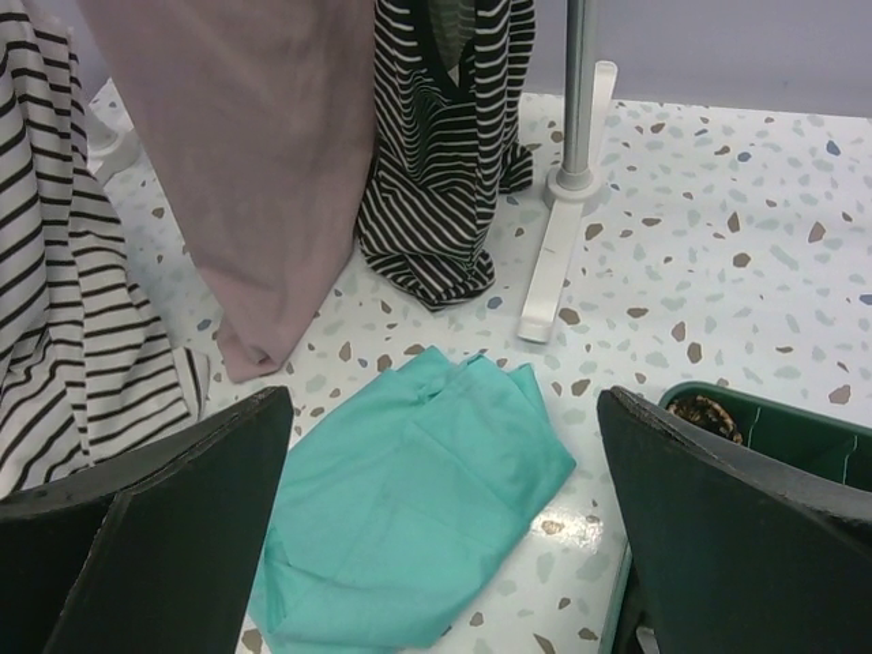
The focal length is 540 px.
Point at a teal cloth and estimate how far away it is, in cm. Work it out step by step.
Pixel: (416, 487)
Edges: (313, 431), (486, 585)
Apparent size = √((486 − 313)² + (585 − 431)²) = 232 px
Real size ≈ 19.1 cm
Distance from the camera = focal length × real size / apparent size = 540 × 19.1 / 232 = 44.5 cm
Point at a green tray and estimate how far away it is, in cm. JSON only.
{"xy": [831, 448], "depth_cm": 36.1}
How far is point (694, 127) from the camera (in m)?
0.588
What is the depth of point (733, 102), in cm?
62.0
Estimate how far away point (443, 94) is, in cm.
35.5
